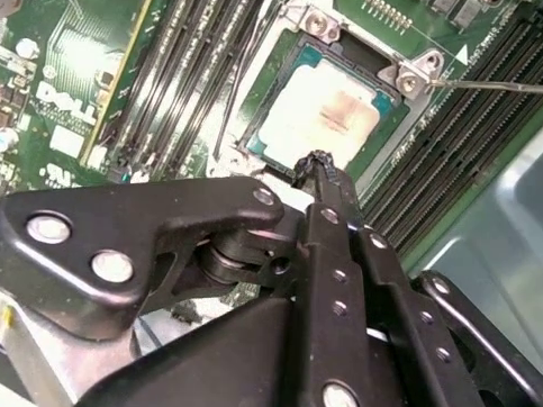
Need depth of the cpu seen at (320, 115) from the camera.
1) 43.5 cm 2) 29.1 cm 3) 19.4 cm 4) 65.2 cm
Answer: 3)
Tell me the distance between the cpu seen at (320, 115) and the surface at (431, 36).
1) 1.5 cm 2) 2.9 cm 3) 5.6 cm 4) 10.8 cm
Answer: 3)
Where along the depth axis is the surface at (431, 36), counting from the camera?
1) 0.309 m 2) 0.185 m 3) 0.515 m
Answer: 2)
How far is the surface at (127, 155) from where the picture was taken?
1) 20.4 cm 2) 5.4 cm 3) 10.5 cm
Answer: 1)
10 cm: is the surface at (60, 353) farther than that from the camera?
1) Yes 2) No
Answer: 2)
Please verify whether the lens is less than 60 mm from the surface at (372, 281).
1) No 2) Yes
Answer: 1)
